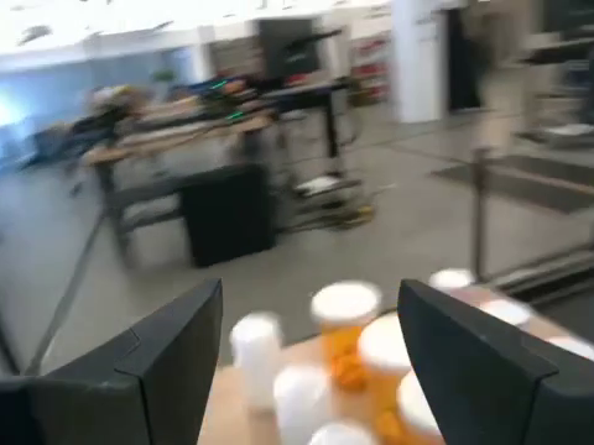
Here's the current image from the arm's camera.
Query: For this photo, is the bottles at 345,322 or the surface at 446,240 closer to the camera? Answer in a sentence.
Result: Of the surface at 446,240 and the bottles at 345,322, the one nearer the lens is the bottles at 345,322.
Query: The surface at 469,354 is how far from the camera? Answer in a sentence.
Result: The range from the camera to the surface at 469,354 is 7.5 cm.
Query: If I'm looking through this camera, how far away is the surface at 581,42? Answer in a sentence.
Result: The surface at 581,42 lies at roughly 348.1 cm from the camera.
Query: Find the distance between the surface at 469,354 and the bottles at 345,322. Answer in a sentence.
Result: The segment joining the surface at 469,354 and the bottles at 345,322 has a length of 18.9 cm.
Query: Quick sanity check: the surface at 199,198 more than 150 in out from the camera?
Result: No
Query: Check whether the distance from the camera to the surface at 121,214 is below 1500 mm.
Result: No
